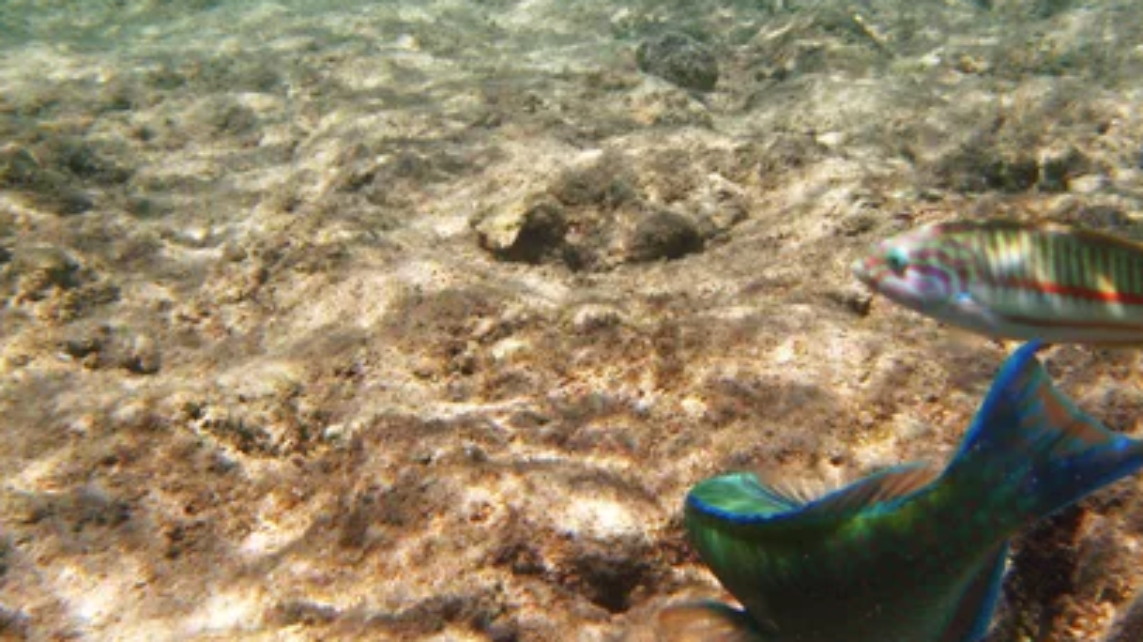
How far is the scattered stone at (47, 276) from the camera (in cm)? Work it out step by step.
Opposite edges: (12, 272), (81, 272)
Physical span ≈ 33.3 cm
Span in the image = 81 - 12 = 69 px
Focal length ≈ 810 px
Distance = focal length * physical span / span in the image = 810 * 33.3 / 69 = 390.9 cm
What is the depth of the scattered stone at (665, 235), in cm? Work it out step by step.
Opposite edges: (625, 245), (706, 235)
Physical span ≈ 39.1 cm
Span in the image = sqrt((706 - 625)^2 + (245 - 235)^2) = 82 px
Distance = focal length * physical span / span in the image = 810 * 39.1 / 82 = 386.2 cm
